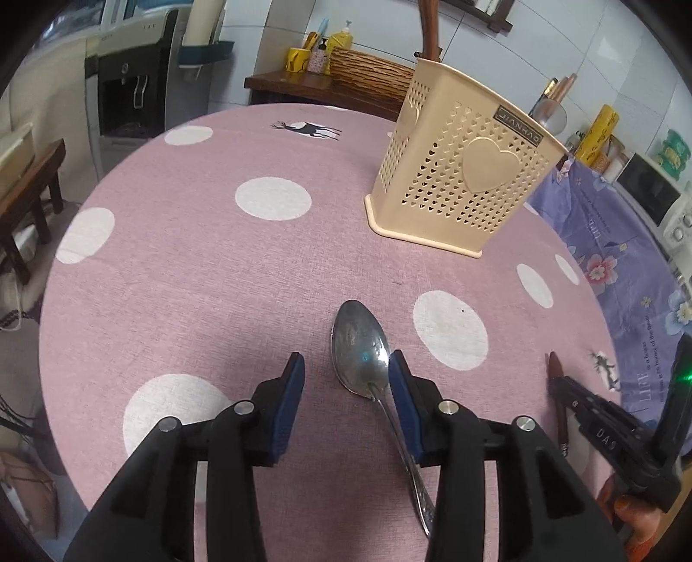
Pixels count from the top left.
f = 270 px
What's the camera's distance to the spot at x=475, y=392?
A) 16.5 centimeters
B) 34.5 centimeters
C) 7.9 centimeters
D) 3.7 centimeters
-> A
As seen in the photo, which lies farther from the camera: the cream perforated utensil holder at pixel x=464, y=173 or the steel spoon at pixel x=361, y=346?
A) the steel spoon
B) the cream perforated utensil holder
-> B
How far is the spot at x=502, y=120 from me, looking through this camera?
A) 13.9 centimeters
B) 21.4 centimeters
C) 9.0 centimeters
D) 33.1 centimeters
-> A
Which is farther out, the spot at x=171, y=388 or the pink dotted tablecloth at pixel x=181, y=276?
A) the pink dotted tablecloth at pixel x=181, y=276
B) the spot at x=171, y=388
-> A
